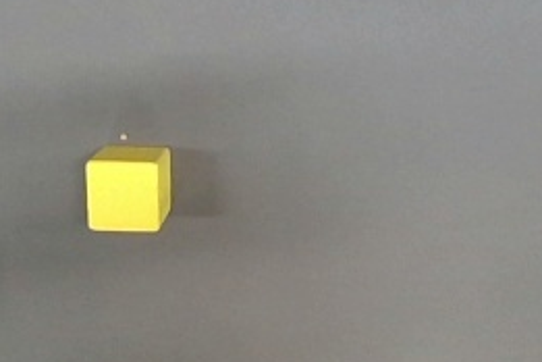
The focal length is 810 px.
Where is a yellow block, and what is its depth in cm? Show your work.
Pixel: (125, 175)
Opposite edges: (88, 188), (169, 188)
Size in the image = 169 - 88 = 81 px
True size: about 5.4 cm
Depth = focal length * true size / size in the image = 810 * 5.4 / 81 = 54.0 cm
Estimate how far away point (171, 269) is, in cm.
60.5
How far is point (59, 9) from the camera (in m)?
0.570
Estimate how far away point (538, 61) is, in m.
0.567
